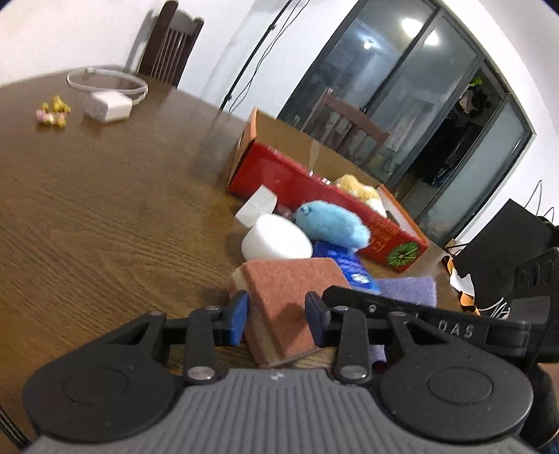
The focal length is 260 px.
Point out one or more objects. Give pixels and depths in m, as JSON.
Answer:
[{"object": "charger", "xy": [106, 104], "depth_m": 0.250}, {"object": "brown scouring sponge", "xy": [287, 300], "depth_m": 0.161}]

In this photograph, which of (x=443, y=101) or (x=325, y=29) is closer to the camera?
(x=325, y=29)

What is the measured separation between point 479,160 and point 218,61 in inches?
100.72

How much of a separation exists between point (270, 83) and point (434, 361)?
1968 mm

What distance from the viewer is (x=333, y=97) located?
45.02 inches

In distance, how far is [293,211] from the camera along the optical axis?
323 mm

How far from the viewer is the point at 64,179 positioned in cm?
16.8

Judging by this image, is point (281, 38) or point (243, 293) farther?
point (281, 38)

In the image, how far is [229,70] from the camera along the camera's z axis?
1.601m

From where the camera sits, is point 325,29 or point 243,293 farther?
point 325,29

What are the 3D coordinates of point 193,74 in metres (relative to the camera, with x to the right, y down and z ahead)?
(-0.496, -0.934, 1.272)

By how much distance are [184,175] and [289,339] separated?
8.64 inches

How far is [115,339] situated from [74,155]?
0.744 feet

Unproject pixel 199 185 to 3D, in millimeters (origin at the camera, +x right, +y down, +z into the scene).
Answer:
(-88, -53, 280)

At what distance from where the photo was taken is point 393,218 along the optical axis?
1.580 feet

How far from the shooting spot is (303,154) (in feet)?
1.664

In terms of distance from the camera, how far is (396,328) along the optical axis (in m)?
0.084

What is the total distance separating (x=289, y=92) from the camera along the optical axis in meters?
1.717
